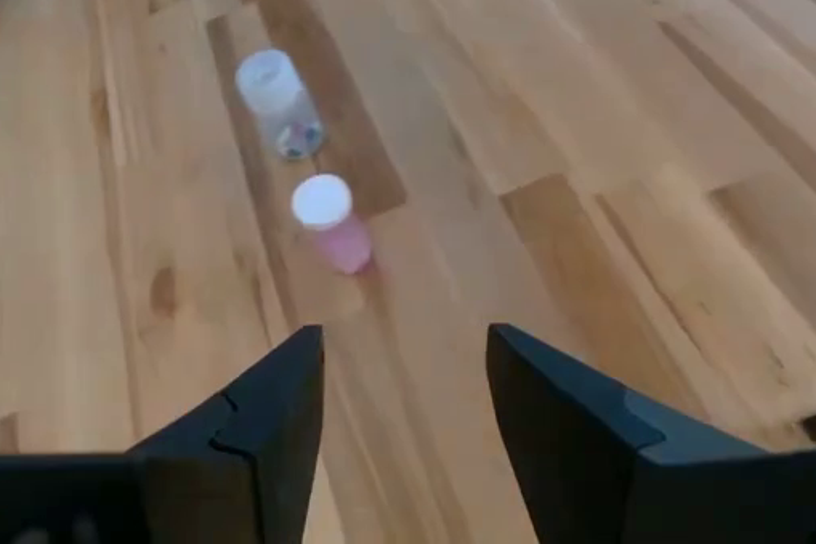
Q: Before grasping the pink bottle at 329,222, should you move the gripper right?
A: no
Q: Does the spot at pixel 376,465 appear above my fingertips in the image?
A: no
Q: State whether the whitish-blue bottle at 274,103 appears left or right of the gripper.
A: left
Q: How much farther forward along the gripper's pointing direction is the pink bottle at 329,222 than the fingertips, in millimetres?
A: 126 millimetres
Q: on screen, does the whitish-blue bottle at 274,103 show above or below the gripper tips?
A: above
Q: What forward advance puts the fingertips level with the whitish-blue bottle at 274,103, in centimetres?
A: 19.9 centimetres
